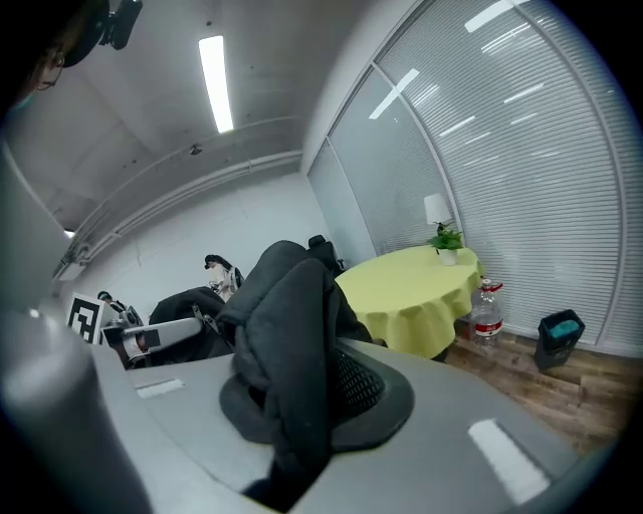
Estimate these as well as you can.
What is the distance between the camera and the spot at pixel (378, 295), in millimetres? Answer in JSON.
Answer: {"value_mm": 739}
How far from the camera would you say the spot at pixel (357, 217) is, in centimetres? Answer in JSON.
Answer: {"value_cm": 202.7}
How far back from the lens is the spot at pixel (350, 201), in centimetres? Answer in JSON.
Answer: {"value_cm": 202.3}
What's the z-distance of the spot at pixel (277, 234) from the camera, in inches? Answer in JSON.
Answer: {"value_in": 115.1}
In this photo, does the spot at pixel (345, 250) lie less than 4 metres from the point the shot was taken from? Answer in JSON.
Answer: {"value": true}
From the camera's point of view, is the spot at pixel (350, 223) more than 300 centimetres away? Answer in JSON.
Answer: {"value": false}
